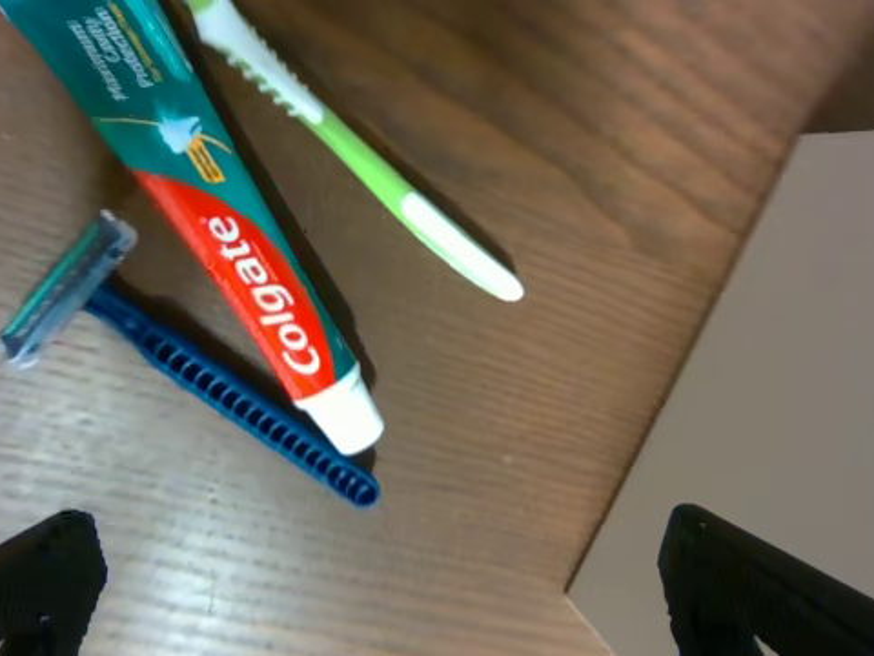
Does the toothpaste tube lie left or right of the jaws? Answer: left
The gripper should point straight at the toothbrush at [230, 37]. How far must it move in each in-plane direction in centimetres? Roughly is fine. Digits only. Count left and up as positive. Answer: [+3, +7]
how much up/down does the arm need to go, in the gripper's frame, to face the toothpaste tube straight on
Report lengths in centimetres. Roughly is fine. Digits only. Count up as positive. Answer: +7
